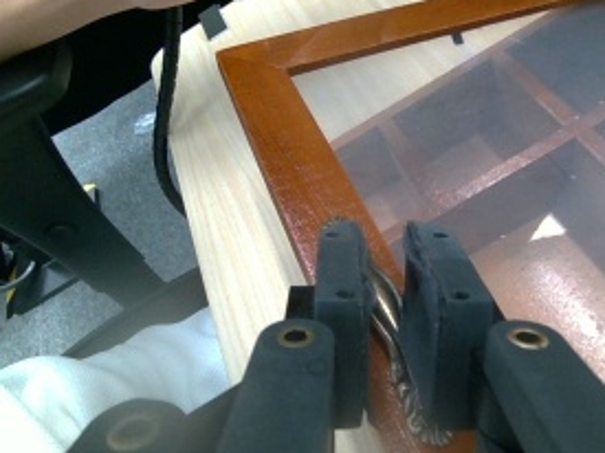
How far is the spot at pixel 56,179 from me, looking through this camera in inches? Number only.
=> 16.3
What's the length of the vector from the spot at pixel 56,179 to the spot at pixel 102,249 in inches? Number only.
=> 4.0
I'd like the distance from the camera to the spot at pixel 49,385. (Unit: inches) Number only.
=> 13.2
